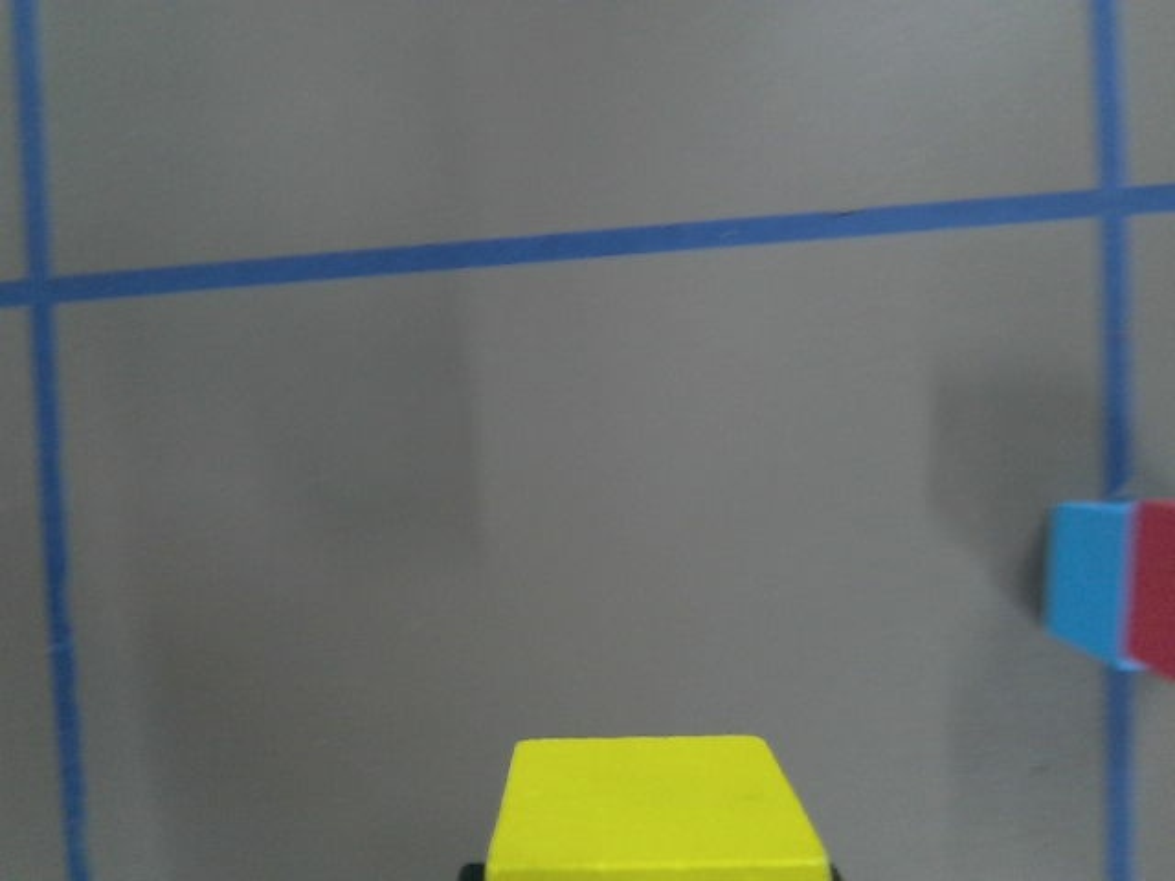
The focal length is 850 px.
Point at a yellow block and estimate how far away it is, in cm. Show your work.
Position in the image: (626, 808)
Opposite edges: (502, 808), (801, 808)
Size in pixels = 801 - 502 = 299 px
Physical size: about 4.9 cm
Depth = focal length * physical size / size in pixels = 850 * 4.9 / 299 = 13.9 cm
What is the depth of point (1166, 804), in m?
0.315
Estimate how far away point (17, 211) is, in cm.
32.7
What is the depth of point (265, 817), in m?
0.333
